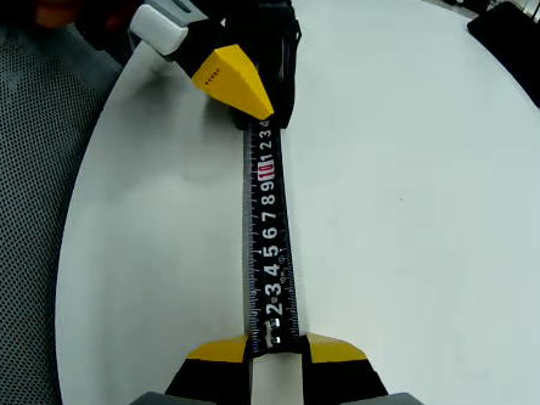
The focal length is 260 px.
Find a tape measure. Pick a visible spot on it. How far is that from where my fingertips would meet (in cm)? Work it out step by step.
Where the fingertips would meet: at (276, 332), depth ≈ 12.5 cm
Tape measure: at (274, 324), depth ≈ 11.5 cm
Forward = object depth - fingertip depth = 11.5 - 12.5 = -1.0 cm
Right of the fingertips ≈ -0.2 cm
Down from the fingertips ≈ -1.0 cm
Total distance = sqrt(forward^2 + right^2 + down^2) = sqrt((-1.0)^2 + (-0.2)^2 + (-1.0)^2) = 1.4 cm
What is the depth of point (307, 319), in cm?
12.9
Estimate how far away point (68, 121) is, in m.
0.187
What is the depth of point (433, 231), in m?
0.146
